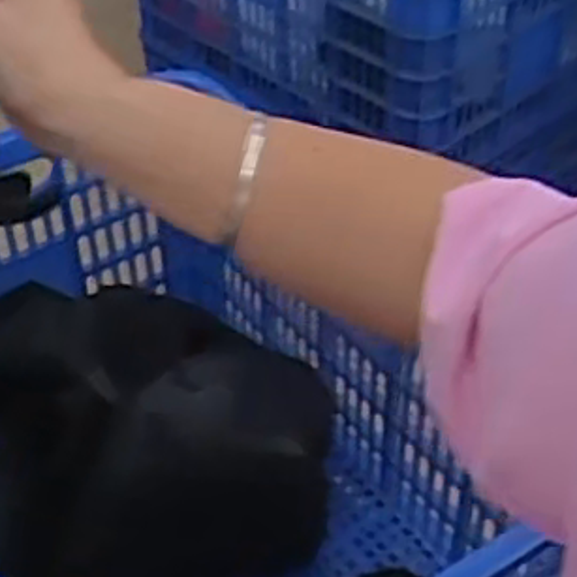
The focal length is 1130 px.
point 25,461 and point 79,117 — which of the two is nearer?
point 79,117

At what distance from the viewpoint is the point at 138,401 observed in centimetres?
98.4

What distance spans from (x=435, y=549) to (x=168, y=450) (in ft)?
0.814

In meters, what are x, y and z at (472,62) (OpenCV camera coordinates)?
(0.202, -0.250, 1.282)

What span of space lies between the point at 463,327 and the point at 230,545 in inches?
21.97

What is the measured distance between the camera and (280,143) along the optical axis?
1.555 ft

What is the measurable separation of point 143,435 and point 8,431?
0.115m

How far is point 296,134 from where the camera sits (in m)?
0.476

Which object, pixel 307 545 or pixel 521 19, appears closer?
pixel 307 545

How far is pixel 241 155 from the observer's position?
47.4 centimetres

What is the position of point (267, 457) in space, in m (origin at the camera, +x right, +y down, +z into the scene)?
(-0.017, 0.140, 0.938)

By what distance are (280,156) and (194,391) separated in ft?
1.815

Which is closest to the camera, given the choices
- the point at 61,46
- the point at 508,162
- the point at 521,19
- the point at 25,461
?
the point at 61,46

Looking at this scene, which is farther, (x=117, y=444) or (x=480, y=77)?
(x=480, y=77)

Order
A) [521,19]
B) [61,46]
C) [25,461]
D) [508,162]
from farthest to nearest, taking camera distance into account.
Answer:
[508,162] → [521,19] → [25,461] → [61,46]

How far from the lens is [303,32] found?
1.392 m

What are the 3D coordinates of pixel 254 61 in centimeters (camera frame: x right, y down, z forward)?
(-4.3, -28.5, 142.8)

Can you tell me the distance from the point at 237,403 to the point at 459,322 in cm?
60.7

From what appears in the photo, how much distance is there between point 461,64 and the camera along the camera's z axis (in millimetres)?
1265

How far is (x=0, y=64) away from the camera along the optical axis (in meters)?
0.452

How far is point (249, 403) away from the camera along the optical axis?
1008 mm

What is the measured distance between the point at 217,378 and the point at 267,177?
55.5 centimetres

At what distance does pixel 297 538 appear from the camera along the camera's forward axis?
0.939 meters
